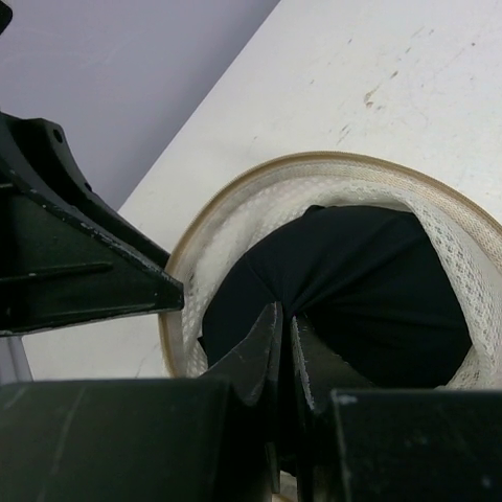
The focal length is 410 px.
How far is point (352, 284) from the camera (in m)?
0.154
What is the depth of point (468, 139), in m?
0.306
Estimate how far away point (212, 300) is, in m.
0.192
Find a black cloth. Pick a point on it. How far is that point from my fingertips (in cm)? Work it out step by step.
Where the fingertips would meet: pixel (284, 307), depth ≈ 14.9 cm
Black cloth: pixel (358, 267), depth ≈ 15.6 cm
Forward = object depth - fingertip depth = 15.6 - 14.9 = 0.7 cm
Right of the fingertips ≈ 2.8 cm
Down from the fingertips ≈ -1.4 cm
Distance = √(forward² + right² + down²) = √(0.7² + 2.8² + (-1.4)²) = 3.2 cm
